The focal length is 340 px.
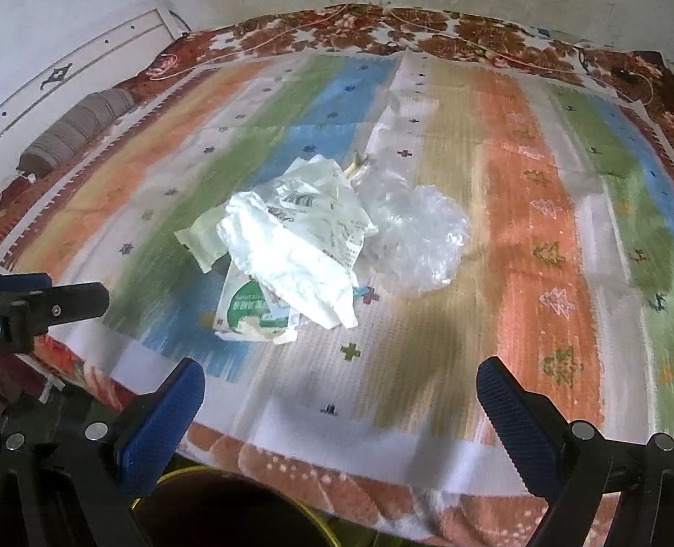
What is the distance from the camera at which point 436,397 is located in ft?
0.777

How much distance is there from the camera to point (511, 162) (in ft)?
1.348

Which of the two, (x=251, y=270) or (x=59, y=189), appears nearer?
(x=251, y=270)

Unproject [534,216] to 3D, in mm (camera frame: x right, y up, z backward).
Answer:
(234, 67, -349)

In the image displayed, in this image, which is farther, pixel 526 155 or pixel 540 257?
pixel 526 155

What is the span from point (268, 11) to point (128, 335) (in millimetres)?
1270

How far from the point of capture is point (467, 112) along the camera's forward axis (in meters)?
0.507

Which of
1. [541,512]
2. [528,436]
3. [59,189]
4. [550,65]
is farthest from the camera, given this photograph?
[550,65]

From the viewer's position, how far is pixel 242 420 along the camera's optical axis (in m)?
0.246

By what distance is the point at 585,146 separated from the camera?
0.441m

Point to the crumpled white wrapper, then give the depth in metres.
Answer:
(305, 227), 0.290 metres

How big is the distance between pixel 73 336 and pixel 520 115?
2.522 feet

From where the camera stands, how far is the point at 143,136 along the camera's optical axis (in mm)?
617

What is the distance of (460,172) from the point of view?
0.402 m

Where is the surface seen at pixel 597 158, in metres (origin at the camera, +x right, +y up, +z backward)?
(0.433, 0.189, -0.417)

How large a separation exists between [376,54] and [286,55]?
25.6cm

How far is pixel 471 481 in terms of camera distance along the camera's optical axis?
7.74 inches

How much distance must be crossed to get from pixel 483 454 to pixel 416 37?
39.14 inches
